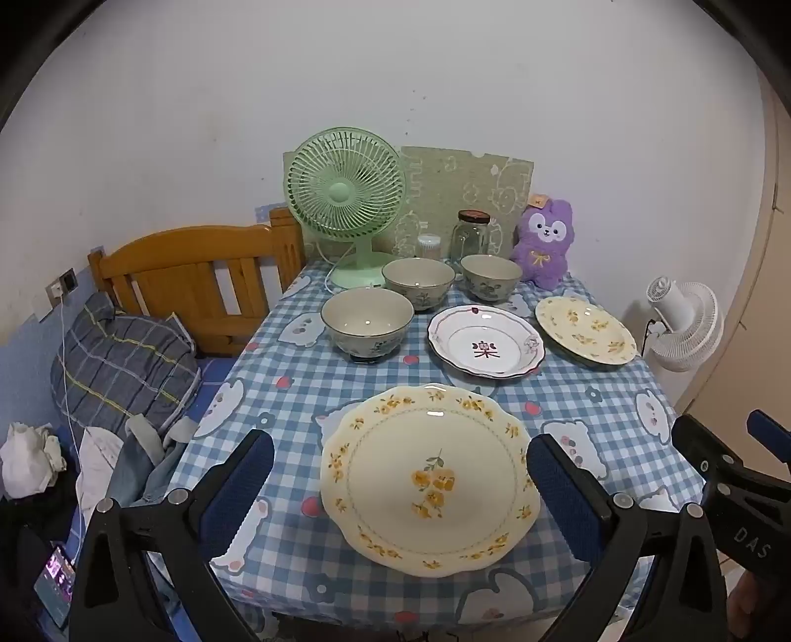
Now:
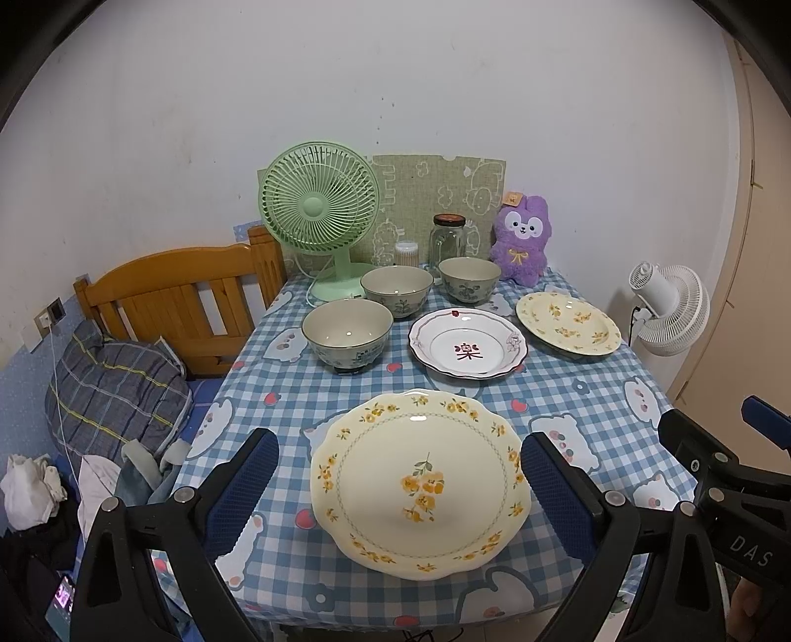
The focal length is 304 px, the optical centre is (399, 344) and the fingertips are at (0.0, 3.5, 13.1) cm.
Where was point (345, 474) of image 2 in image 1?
[355, 464]
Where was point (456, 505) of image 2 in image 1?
[465, 504]
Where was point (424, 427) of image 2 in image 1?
[438, 423]
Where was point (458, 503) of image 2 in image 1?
[468, 501]
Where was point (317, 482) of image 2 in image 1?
[327, 470]
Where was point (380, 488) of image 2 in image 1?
[390, 481]
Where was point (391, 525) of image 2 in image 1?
[399, 520]
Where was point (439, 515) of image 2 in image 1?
[447, 512]
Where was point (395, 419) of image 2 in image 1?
[410, 412]
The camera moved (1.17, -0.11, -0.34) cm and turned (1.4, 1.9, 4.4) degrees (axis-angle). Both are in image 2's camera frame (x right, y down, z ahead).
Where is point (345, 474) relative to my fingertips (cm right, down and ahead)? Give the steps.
Same point in image 1: (355, 464)
Lens distortion: too large to triangulate
Depth ≈ 28.7 cm
Right of the camera ≈ -5.5 cm
Down from the camera ≈ 13.2 cm
Offset = (right, down, depth) - fingertips = (-5.5, 13.2, 28.7) - (0.0, 3.5, 13.1) = (-5.5, 9.7, 15.6) cm
Would the fingertips close on that exact spot? no
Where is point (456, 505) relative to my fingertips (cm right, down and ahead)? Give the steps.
Same point in image 1: (465, 504)
Lens distortion: too large to triangulate
Depth ≈ 26.1 cm
Right of the camera ≈ 5.5 cm
Down from the camera ≈ 15.6 cm
Offset = (right, down, depth) - fingertips = (5.5, 15.6, 26.1) - (0.0, 3.5, 13.1) = (5.5, 12.1, 13.0) cm
Would the fingertips close on that exact spot? no
